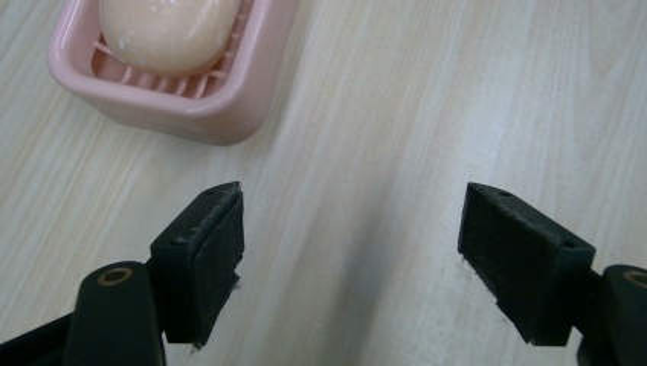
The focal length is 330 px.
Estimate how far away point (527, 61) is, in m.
0.16
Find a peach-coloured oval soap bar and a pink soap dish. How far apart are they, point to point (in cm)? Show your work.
Peach-coloured oval soap bar: pixel (165, 34), depth ≈ 12.4 cm
Pink soap dish: pixel (208, 107), depth ≈ 12.7 cm
Difference in the image plane ≈ 3.1 cm
Depth difference = 12.7 - 12.4 = 0.3 cm
Total distance = √(difference in the image plane² + depth difference²) = √(3.1² + 0.3²) = 3.1 cm
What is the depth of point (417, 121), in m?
0.16
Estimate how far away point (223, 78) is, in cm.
14.3
